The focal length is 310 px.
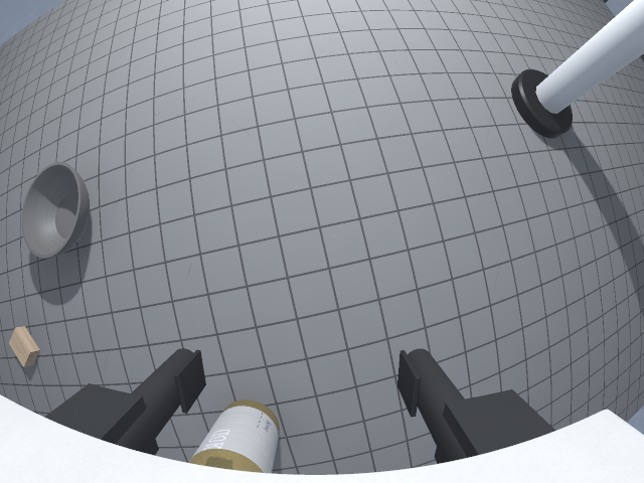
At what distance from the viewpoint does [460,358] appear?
250 millimetres

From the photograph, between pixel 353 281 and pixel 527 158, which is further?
pixel 527 158

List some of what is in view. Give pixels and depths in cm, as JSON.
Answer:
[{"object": "bowl", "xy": [54, 210], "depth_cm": 24.4}, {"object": "bottle", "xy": [240, 439], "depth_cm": 16.9}, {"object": "block", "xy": [24, 346], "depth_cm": 21.3}]

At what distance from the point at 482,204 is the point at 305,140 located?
0.179 meters

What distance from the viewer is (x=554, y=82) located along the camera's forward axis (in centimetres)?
23.4

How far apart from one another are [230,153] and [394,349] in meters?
0.227

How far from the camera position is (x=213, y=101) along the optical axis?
271 mm

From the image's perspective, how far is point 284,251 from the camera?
0.256 meters

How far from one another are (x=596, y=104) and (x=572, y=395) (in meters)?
0.410

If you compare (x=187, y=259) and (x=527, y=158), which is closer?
(x=187, y=259)

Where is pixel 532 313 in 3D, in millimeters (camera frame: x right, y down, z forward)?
(215, 73, 258)

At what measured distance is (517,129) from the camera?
28.3 centimetres

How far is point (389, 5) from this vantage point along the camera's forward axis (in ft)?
0.976

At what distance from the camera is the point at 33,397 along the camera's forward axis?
0.220 meters

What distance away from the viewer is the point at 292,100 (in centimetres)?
27.4

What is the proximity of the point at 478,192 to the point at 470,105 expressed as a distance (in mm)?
100

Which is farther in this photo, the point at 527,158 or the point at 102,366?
the point at 527,158

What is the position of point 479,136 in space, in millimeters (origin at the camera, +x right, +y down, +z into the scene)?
(163, -109, 278)
